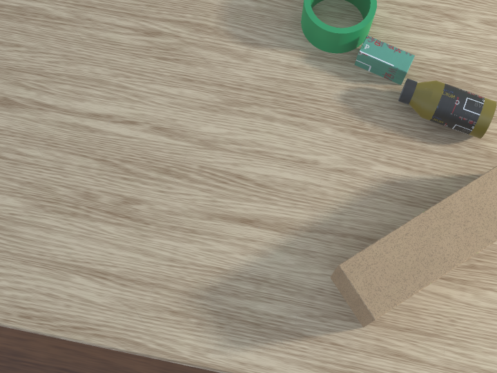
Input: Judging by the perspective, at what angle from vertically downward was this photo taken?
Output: around 19°
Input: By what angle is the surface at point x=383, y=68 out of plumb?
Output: around 0°
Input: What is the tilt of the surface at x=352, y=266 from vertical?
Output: around 90°
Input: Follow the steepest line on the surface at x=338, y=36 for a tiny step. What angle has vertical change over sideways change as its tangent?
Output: around 89°
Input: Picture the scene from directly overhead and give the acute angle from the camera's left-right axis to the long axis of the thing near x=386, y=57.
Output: around 27°
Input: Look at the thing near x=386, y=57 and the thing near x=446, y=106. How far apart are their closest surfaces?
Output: around 0.005m
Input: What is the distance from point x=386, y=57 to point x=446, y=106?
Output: around 0.098m
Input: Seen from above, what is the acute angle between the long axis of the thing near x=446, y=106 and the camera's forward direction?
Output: around 68°
